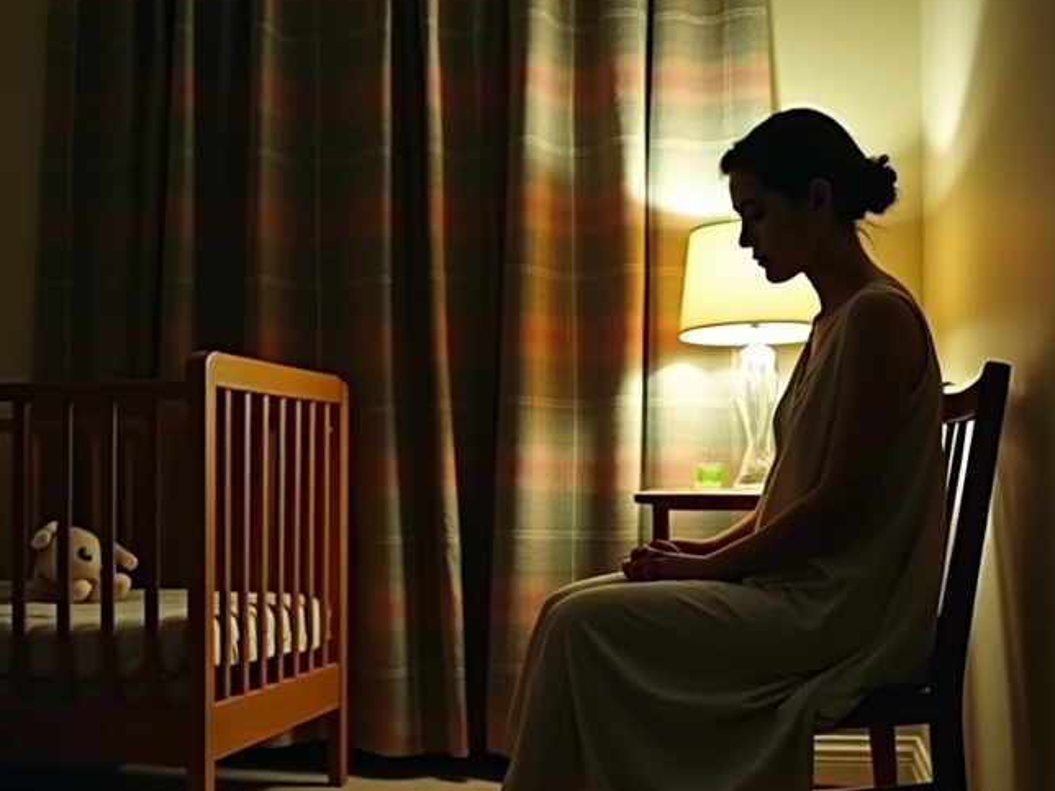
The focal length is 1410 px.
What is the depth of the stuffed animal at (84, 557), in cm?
281.1
